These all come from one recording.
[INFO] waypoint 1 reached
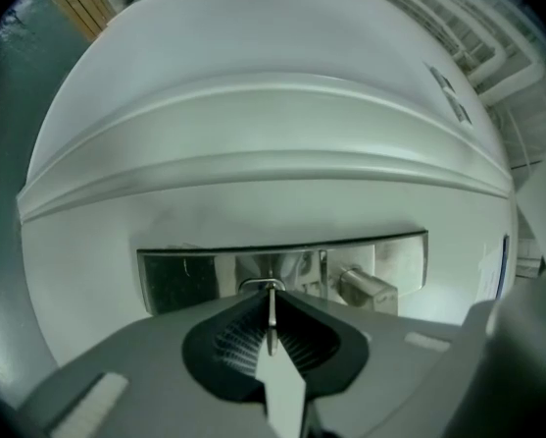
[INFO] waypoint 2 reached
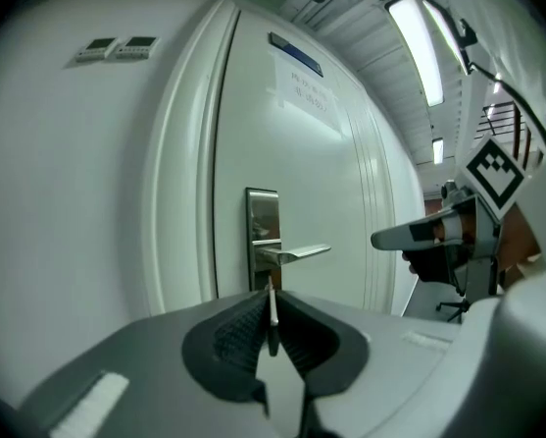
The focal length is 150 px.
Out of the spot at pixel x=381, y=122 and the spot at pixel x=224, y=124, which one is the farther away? the spot at pixel x=381, y=122
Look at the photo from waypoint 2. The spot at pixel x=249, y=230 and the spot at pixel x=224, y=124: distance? ~210 mm
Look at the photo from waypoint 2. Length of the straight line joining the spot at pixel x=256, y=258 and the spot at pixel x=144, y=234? ~178 mm
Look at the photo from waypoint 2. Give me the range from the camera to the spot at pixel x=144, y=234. ~160 mm
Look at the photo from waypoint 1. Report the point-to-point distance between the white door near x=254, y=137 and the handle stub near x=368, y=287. ~152 mm
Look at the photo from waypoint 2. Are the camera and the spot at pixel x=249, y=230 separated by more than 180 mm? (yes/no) yes
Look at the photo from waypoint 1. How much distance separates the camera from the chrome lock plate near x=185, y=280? ~113 mm
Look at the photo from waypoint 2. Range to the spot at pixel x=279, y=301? ~93 mm
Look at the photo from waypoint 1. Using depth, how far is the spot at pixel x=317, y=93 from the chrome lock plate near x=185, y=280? ~215 mm
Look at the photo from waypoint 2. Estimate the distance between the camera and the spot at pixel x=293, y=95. ~367 mm
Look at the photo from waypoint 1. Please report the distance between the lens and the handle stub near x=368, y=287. ~84 mm
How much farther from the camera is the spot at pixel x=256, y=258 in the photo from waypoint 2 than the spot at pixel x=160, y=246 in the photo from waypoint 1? 138 mm
